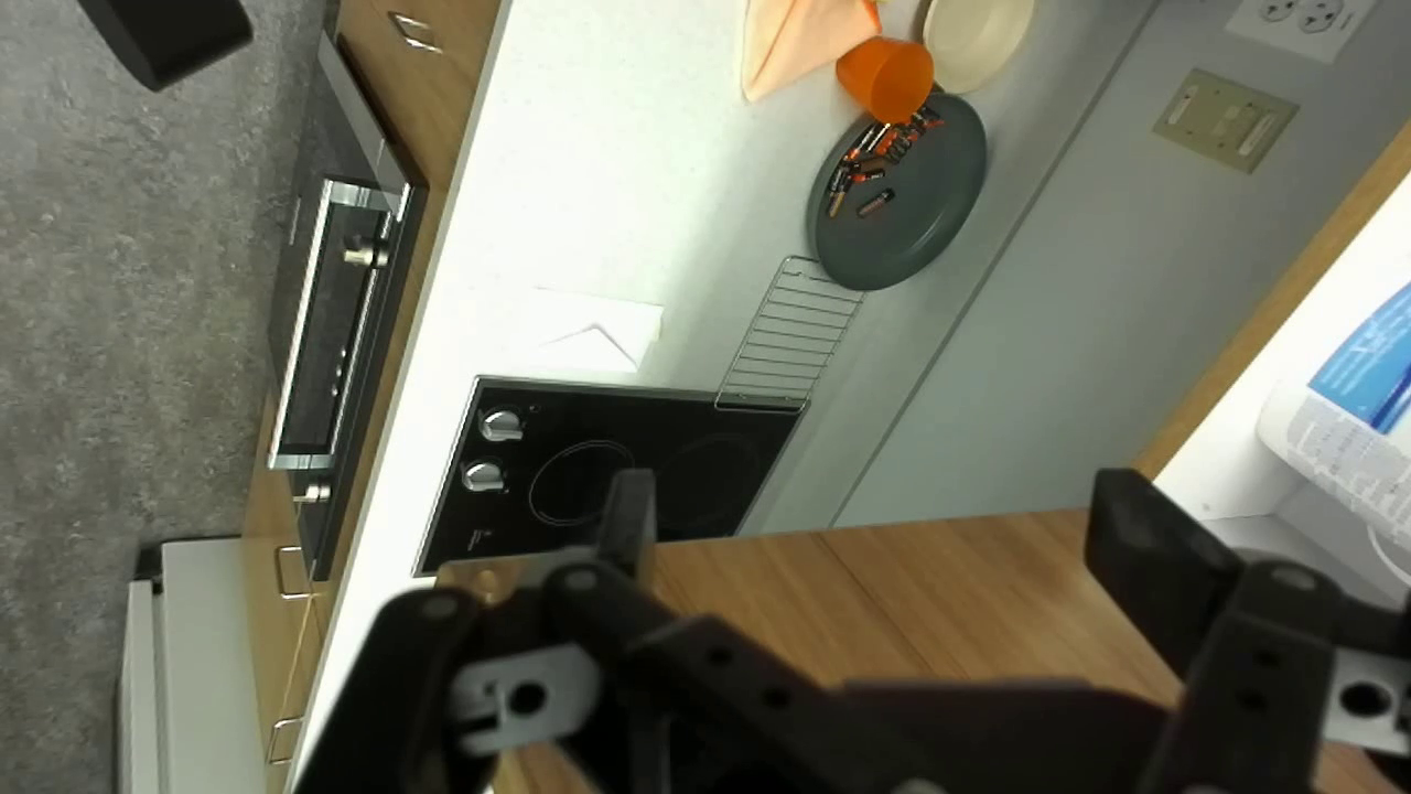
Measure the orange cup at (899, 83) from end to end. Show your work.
True span: about 8.2 cm
Endpoints: (863, 44), (921, 107)
Apparent span = sqrt((921 - 863)^2 + (107 - 44)^2) = 86 px
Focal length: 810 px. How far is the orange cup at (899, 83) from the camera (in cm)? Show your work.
Distance from the camera = focal length * true span / apparent span = 810 * 8.2 / 86 = 77.2 cm
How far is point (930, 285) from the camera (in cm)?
100.8
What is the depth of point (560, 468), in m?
0.936
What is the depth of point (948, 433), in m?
1.023
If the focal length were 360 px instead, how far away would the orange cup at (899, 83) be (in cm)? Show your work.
Distance from the camera = focal length * true span / apparent span = 360 * 8.2 / 86 = 34.3 cm
